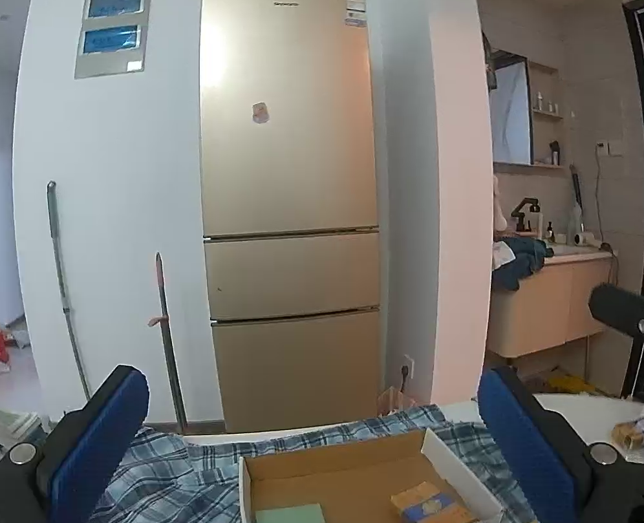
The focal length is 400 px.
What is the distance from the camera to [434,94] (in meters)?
1.281

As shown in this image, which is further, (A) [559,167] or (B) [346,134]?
(A) [559,167]

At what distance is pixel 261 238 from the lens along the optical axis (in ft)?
3.740

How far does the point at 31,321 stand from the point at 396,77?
6.466 ft

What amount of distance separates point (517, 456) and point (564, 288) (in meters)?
1.736

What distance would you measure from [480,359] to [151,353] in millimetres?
1395

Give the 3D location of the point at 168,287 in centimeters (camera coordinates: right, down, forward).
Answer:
(-64.6, 11.1, 158.9)

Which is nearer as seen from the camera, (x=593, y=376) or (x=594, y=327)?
(x=594, y=327)

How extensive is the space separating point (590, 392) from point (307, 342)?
1729 millimetres

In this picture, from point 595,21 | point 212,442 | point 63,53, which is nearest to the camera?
point 212,442

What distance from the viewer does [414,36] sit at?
1.349 metres

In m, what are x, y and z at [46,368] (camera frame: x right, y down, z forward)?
(-1.297, 0.513, 1.500)

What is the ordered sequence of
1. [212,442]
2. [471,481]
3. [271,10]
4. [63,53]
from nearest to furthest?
1. [471,481]
2. [212,442]
3. [271,10]
4. [63,53]

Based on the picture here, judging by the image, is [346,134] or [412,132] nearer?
[346,134]

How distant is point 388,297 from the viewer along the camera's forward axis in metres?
1.821

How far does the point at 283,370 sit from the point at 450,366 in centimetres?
66.7

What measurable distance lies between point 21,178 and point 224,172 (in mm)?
1090

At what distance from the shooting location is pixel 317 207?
1162 millimetres

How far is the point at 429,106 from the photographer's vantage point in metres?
1.336

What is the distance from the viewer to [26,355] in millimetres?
2397

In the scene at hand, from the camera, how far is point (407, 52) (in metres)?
1.423

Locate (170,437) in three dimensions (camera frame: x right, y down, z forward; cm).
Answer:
(-21.2, 24.9, 49.2)

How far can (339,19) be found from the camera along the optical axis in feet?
3.562
